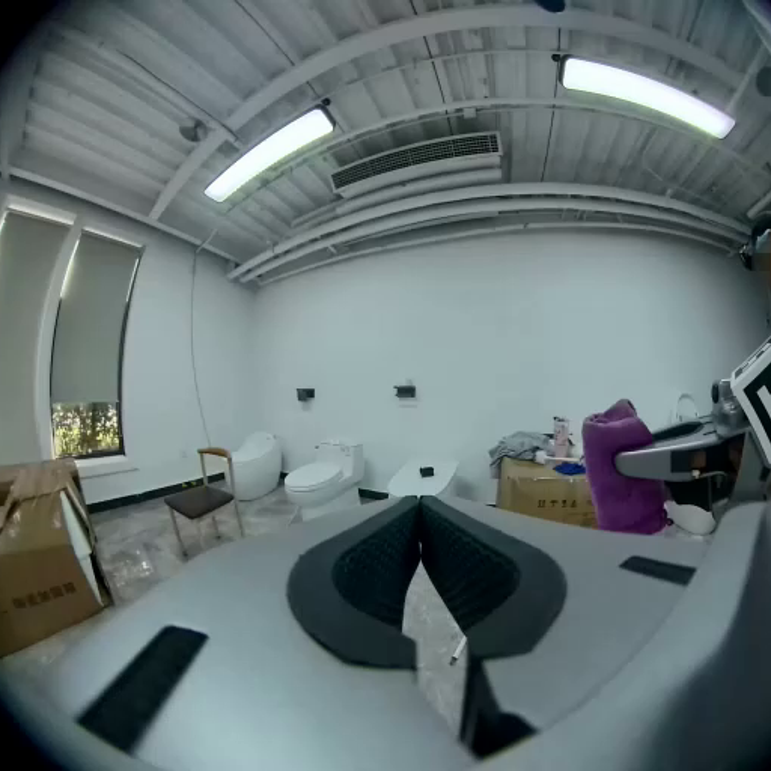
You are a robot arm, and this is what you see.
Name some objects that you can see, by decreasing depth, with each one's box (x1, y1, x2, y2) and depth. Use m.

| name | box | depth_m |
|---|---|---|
| white toilet | [232, 432, 282, 500] | 1.895 |
| white toilet | [285, 438, 364, 520] | 1.509 |
| white toilet | [387, 458, 458, 497] | 1.408 |
| gray cloth | [488, 432, 551, 479] | 1.343 |
| brown cardboard box | [497, 458, 598, 527] | 0.966 |

